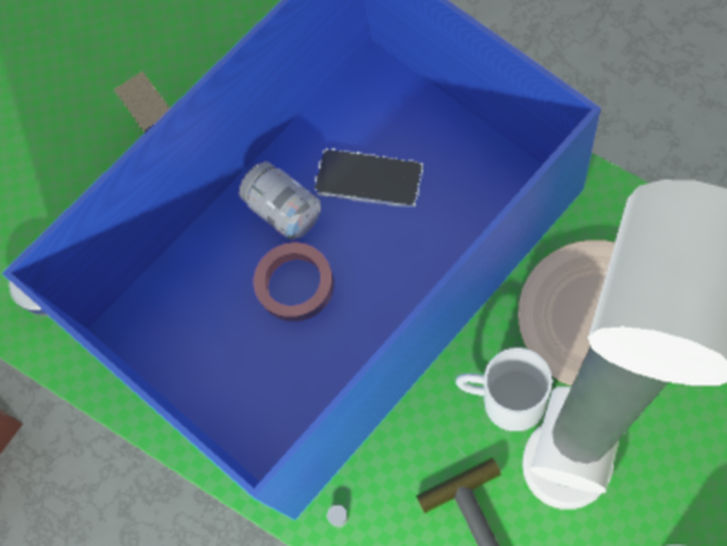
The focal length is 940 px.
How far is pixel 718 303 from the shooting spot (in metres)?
0.498

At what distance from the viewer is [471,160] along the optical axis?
135.0 centimetres

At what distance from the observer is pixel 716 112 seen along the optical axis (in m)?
2.271

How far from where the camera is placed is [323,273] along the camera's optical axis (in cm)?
129.0

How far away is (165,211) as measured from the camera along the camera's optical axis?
129.8cm

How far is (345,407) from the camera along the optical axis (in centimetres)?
105.4

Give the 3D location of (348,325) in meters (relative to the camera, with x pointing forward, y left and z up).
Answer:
(1.285, 0.018, -0.071)

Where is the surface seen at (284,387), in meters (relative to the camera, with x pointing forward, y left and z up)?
(1.265, 0.103, -0.153)

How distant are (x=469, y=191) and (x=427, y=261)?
12.0 cm

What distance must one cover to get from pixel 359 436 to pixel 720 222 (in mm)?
752

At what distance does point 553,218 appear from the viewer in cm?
128.4

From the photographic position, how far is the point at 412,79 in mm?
1408

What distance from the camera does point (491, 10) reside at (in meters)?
2.451

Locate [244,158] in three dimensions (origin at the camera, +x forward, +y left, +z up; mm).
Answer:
(1368, 164, 159)
